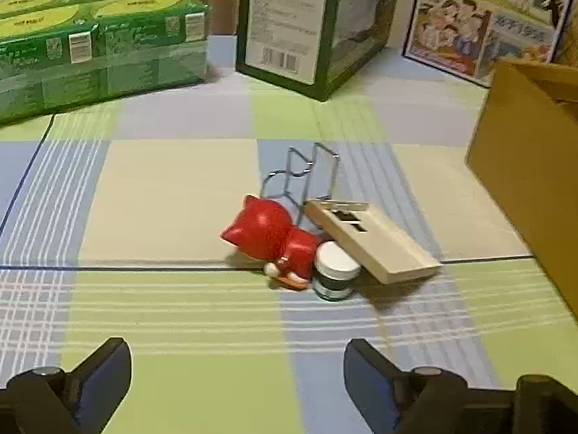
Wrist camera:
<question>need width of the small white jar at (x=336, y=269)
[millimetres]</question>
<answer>~30 mm</answer>
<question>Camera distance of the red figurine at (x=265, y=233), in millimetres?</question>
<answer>~349 mm</answer>
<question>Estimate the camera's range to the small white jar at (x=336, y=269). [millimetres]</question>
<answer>~335 mm</answer>
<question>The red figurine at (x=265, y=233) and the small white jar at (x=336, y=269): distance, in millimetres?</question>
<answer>~55 mm</answer>
